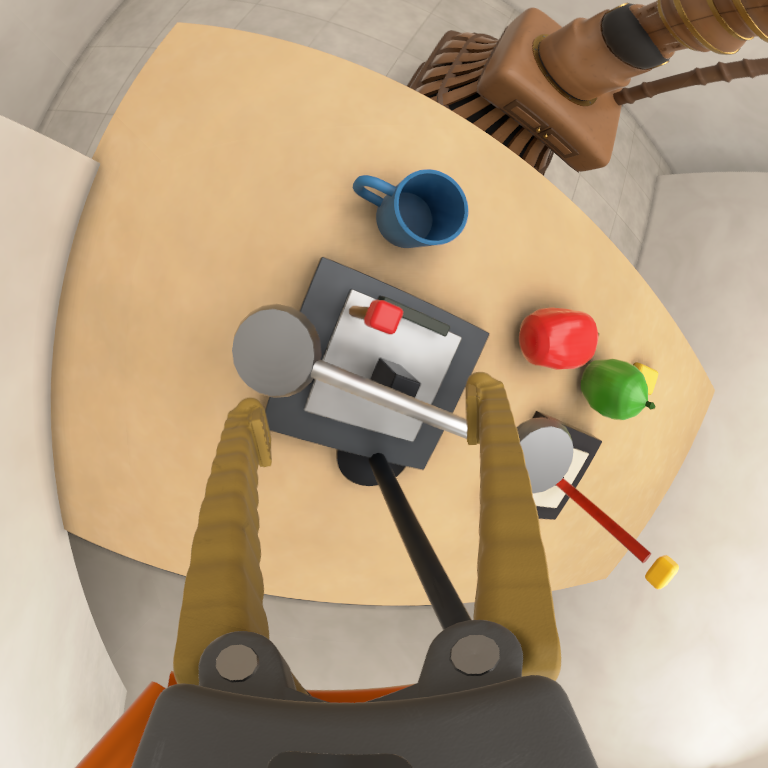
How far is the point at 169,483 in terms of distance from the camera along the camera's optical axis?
0.37m

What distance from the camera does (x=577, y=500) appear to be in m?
0.43

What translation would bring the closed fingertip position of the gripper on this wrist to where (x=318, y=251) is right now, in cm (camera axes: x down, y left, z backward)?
(-16.3, 5.8, -10.1)

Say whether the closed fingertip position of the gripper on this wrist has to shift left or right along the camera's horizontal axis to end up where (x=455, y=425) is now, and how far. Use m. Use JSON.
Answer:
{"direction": "right", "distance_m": 0.071}

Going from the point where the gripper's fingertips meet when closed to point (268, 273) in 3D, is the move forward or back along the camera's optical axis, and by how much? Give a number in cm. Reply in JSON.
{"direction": "forward", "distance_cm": 9.4}

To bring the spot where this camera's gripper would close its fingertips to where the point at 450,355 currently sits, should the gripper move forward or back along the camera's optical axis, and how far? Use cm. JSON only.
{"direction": "forward", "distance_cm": 14.2}

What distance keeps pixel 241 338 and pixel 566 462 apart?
30.4 centimetres

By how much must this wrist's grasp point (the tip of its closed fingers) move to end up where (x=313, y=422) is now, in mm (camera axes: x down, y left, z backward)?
(24, 67, -136)

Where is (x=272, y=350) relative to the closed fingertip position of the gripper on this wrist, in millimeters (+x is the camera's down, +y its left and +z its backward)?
(-45, 72, -10)

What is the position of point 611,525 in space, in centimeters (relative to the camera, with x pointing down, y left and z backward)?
(20.2, -32.5, -36.3)

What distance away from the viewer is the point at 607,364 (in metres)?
0.44

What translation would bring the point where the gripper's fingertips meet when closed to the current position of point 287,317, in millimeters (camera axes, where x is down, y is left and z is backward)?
(-69, 59, -4)

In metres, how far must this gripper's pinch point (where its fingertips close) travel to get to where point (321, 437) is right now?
0.16

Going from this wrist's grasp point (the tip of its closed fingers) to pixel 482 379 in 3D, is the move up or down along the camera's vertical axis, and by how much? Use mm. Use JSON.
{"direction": "up", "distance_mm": 23}

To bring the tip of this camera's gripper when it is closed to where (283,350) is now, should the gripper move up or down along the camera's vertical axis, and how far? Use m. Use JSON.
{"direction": "up", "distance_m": 0.045}

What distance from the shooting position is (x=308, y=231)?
1.060 ft

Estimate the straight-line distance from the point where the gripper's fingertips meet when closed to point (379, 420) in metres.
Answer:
0.15

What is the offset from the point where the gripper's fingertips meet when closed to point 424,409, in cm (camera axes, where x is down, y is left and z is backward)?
(0.0, -4.5, -2.5)
